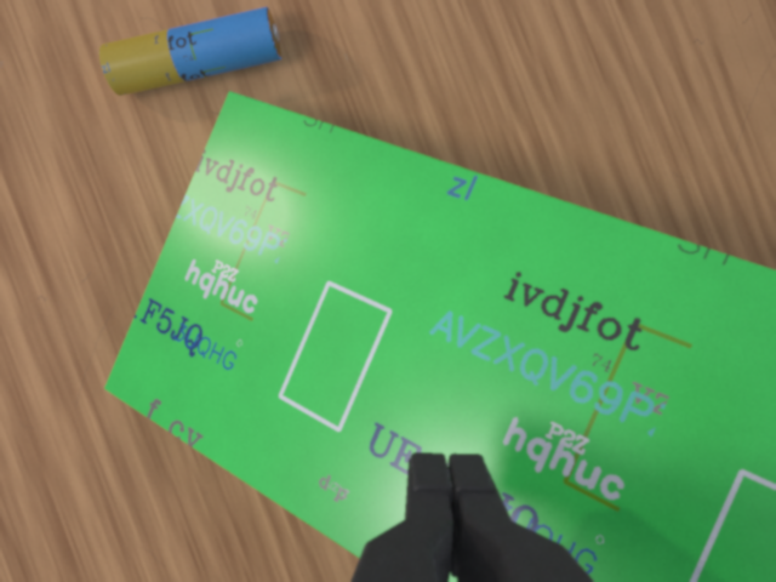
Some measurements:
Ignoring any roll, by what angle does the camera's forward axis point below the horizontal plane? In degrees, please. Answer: 87 degrees
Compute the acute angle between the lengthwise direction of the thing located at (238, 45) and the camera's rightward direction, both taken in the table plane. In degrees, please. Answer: 12 degrees
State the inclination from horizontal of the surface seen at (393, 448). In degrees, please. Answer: 23 degrees
